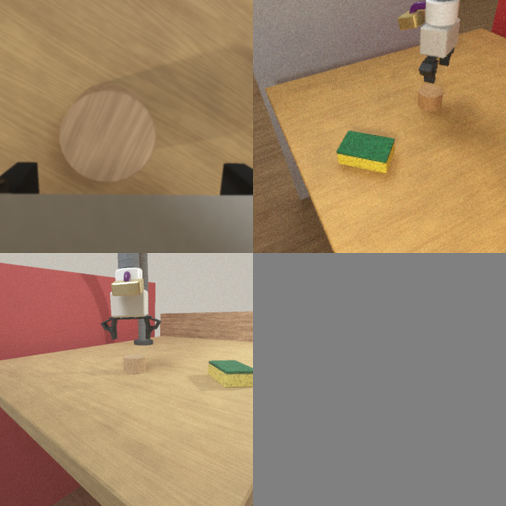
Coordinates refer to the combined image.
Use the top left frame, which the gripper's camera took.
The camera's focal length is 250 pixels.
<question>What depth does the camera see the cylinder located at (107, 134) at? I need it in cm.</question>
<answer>That's 14.3 centimetres.</answer>
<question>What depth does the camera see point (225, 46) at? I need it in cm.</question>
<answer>17.3 centimetres from the camera.</answer>
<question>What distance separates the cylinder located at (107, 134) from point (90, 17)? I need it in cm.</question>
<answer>It's about 7.7 centimetres.</answer>
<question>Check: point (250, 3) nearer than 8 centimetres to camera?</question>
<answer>no</answer>
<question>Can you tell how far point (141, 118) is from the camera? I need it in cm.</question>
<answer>Depth: 14.2 centimetres.</answer>
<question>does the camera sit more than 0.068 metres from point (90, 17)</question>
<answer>yes</answer>
